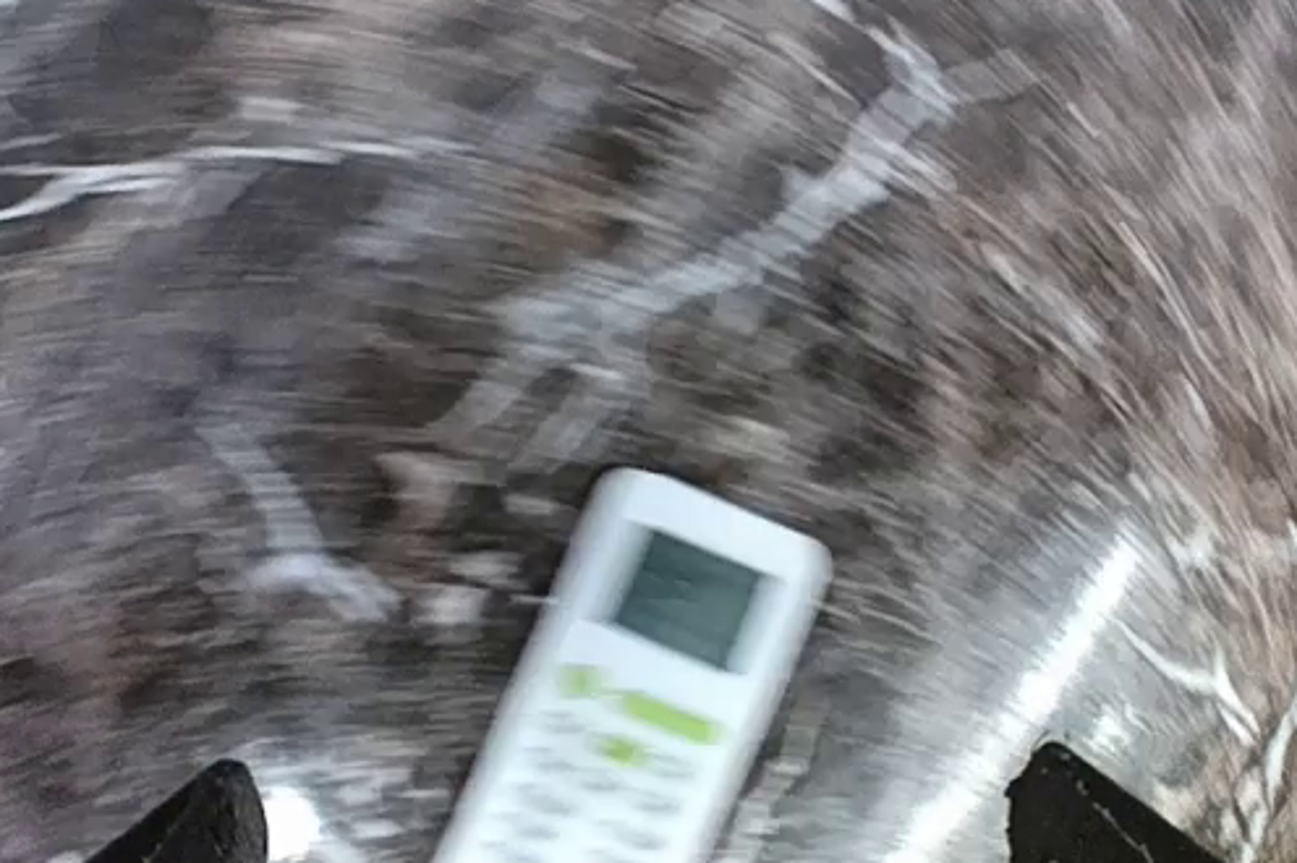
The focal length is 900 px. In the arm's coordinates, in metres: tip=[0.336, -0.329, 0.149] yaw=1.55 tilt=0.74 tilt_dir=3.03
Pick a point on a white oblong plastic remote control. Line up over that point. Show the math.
White oblong plastic remote control: pixel (662, 649)
Going straight down, the gripper lands at: (601, 720)
Error right in the picture: about 0.016 m
Error up in the picture: about 0.017 m
Picture right, in the arm's axes = (cos(yaw), sin(yaw)) = (cos(1.55), sin(1.55)) = (0.021, 1.000)
Picture up, in the arm's axes = (-sin(yaw), cos(yaw)) = (-1.000, 0.021)
Move = error right * picture right + error up * picture up = 0.016 * (0.021, 1.000) + 0.017 * (-1.000, 0.021) = (-0.017, 0.016) m
New position = tip + move = (0.336, -0.329) + (-0.017, 0.016) = (0.319, -0.313) m
Distance to move = sqrt((-0.017)^2 + 0.016^2) = 0.023 m
Lined up before moving (within 0.02 m)? 0.023 >= 0.02, so no
